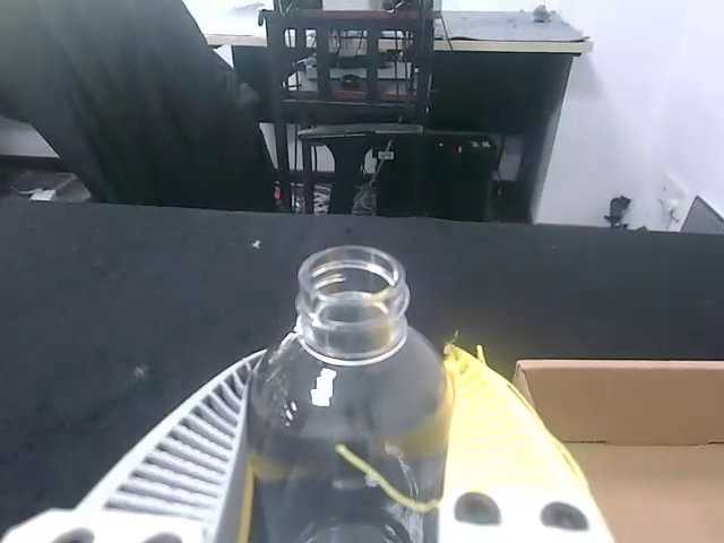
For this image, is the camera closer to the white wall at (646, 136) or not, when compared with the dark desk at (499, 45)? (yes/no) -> No
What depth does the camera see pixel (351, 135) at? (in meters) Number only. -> 0.939
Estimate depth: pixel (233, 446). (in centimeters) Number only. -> 9.4
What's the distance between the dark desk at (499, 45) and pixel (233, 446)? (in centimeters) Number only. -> 139.3
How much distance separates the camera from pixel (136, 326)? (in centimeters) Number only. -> 33.7
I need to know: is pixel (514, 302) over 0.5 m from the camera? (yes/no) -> No
